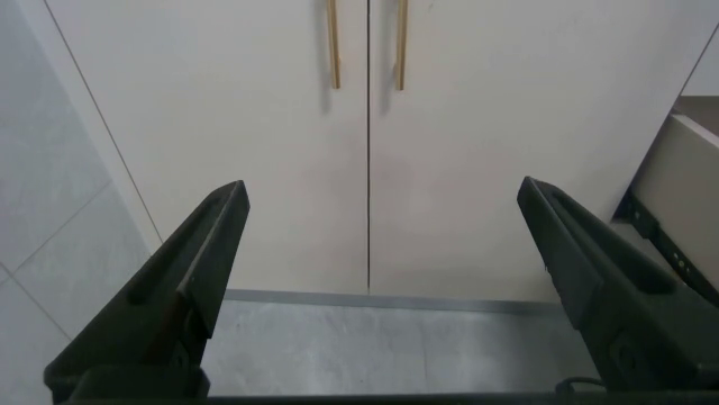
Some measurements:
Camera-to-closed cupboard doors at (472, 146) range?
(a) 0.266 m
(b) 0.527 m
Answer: (b) 0.527 m
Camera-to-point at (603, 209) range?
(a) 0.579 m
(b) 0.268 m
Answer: (a) 0.579 m
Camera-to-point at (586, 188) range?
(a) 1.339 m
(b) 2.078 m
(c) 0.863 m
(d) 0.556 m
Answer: (d) 0.556 m
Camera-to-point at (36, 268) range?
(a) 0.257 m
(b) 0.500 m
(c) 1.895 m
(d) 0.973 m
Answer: (b) 0.500 m
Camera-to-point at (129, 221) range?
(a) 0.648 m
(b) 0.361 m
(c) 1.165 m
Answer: (a) 0.648 m
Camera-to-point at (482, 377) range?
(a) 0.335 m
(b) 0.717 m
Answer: (b) 0.717 m
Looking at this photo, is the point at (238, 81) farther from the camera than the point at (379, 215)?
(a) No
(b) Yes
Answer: (a) No
